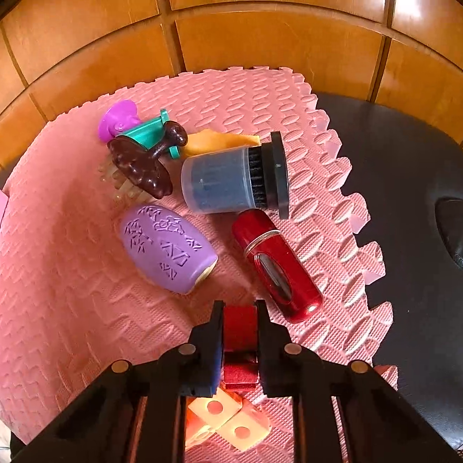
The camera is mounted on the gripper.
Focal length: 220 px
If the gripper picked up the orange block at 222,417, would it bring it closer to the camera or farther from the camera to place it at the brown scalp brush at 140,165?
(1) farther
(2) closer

1

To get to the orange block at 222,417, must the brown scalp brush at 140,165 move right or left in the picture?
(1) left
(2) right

2

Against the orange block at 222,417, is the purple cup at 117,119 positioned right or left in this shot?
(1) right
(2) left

2

